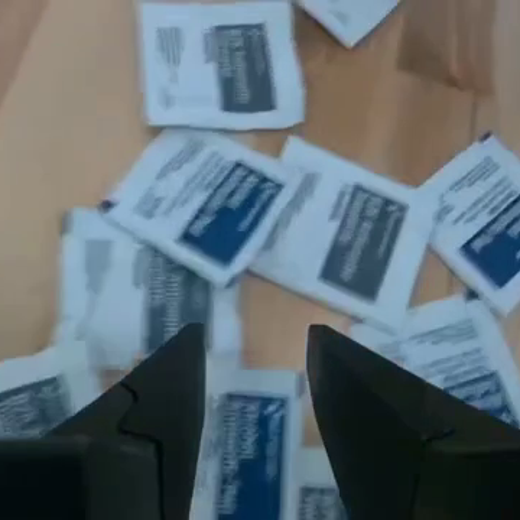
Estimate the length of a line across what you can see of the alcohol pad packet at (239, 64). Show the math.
Actual size ≈ 5.8 cm
Edges: (141, 66), (300, 64)
Apparent size = √((300 − 141)² + (66 − 64)²) = 159 px
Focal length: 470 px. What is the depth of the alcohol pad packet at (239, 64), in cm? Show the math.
Depth = focal length × actual size ÷ apparent size = 470 × 5.8 ÷ 159 = 17.1 cm
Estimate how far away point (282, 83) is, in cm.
16.9
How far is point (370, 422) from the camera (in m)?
0.074
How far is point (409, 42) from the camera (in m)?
0.181
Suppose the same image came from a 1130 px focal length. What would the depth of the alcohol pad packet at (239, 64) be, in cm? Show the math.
Depth = focal length × actual size ÷ apparent size = 1130 × 5.8 ÷ 159 = 41.2 cm
